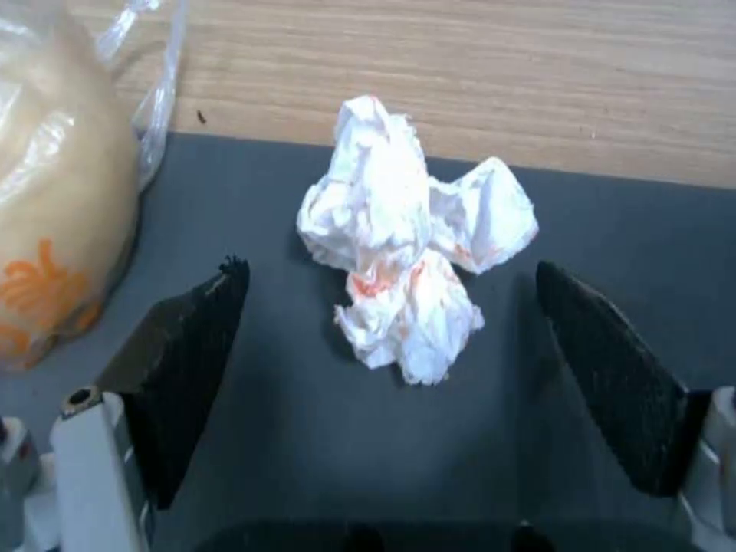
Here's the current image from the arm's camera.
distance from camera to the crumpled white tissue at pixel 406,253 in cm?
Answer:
Maybe 9.7 cm.
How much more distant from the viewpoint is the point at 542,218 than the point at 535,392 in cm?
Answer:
About 3.0 cm further away.
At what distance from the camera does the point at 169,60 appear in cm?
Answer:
I'd estimate 16.7 cm.
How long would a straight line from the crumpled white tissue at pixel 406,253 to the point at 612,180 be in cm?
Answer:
roughly 10.6 cm
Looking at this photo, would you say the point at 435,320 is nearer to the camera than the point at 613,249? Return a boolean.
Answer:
True
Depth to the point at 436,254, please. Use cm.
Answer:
10.7 cm or so.
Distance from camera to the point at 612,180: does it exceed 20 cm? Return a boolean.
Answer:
False
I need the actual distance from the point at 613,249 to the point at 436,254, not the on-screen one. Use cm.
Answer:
About 7.4 cm.
